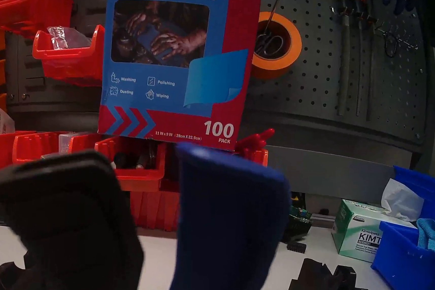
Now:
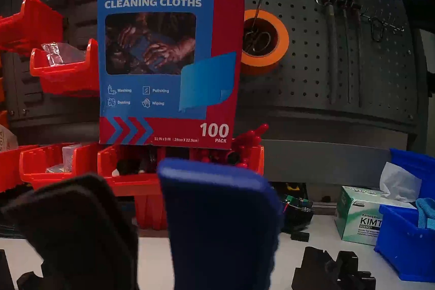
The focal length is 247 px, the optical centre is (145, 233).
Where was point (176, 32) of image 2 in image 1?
[188, 24]
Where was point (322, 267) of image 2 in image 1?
[321, 281]
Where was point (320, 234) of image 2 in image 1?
[318, 246]
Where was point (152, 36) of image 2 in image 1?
[162, 25]
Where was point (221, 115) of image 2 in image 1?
[227, 114]
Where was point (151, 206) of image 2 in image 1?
[146, 204]
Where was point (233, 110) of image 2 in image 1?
[240, 110]
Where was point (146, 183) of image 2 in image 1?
[144, 179]
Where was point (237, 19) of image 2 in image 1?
[251, 16]
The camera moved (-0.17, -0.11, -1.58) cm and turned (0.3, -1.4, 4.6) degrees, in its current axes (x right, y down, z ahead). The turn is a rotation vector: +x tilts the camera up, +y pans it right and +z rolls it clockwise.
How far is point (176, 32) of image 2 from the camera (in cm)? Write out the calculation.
In image 1: (188, 24)
Lens distortion: too large to triangulate
Depth by eye ≈ 26.6 cm
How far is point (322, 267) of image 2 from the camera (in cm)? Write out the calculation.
In image 1: (321, 281)
Lens distortion: too large to triangulate
Depth by eye ≈ 21.5 cm
